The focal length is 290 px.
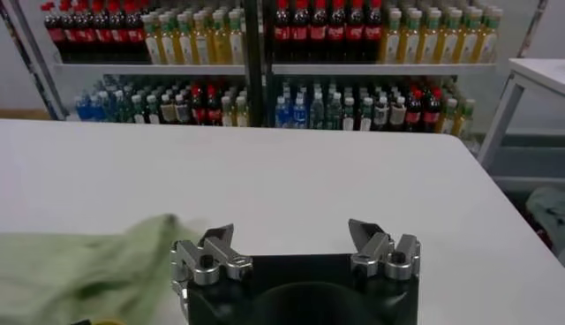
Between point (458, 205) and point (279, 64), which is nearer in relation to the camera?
point (458, 205)

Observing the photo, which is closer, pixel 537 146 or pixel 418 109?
pixel 418 109

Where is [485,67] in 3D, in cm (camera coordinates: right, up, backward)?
(77.2, 38.1, -112.4)

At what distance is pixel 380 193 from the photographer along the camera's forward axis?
412 millimetres

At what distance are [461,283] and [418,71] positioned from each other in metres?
1.058

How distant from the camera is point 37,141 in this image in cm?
55.2

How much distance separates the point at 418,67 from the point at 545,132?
4.758 ft

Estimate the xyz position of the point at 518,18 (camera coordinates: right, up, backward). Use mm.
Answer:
(825, 524, -1029)

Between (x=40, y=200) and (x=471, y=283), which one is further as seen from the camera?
(x=40, y=200)

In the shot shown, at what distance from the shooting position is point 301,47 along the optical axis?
1199 millimetres

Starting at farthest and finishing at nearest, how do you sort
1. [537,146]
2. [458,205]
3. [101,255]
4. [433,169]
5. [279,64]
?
[537,146] → [279,64] → [433,169] → [458,205] → [101,255]

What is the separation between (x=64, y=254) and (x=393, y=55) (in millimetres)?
1211

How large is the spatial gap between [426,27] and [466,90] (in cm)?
41.0

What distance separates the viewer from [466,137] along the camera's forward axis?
1.285 meters

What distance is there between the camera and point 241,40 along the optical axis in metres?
1.195

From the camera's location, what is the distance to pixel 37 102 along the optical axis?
2.181m

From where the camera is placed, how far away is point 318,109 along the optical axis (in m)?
1.292

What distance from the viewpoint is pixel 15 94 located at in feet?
7.124

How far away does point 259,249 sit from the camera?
0.335m

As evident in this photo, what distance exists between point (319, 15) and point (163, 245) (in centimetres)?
107.5

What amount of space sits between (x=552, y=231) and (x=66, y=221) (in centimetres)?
139.1

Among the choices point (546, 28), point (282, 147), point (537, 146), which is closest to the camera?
point (282, 147)

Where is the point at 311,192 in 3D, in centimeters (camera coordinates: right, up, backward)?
(3.6, -3.8, -41.6)
